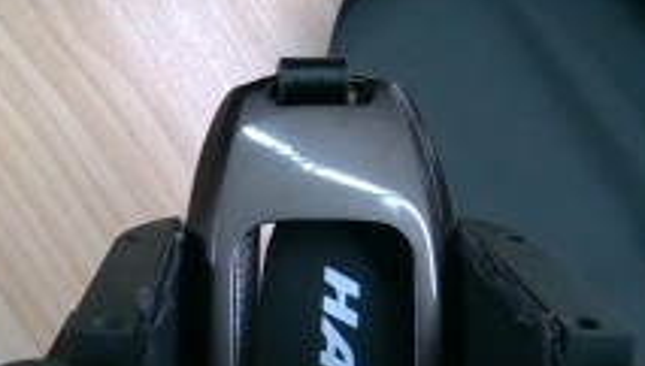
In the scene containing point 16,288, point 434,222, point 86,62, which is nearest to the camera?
point 434,222

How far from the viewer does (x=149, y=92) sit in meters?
0.23

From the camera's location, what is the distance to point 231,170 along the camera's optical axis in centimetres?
8.9

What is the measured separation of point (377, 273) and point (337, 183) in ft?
0.04

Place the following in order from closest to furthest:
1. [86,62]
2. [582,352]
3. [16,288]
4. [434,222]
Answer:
[582,352], [434,222], [16,288], [86,62]

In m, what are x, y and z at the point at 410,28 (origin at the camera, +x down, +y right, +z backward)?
(-0.056, 0.031, -0.250)

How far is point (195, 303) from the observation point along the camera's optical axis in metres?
0.09

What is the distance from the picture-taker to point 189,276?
0.292 feet

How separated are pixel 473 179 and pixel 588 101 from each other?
2.14 inches

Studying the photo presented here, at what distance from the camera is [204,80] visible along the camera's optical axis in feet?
0.77

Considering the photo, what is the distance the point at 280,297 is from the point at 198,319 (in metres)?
0.01

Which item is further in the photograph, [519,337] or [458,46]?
[458,46]

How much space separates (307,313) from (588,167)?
189mm

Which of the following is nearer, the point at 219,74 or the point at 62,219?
the point at 62,219

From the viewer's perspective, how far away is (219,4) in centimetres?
24.4

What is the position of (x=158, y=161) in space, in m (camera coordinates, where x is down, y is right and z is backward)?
(-0.007, -0.057, -0.226)

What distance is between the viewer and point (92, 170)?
22.1cm

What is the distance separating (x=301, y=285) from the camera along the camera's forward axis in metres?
0.09

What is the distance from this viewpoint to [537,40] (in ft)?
0.84

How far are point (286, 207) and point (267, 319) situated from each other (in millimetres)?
15

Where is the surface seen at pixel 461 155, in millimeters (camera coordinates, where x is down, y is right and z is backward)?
(-9, 49, -240)

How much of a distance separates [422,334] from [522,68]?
187 millimetres
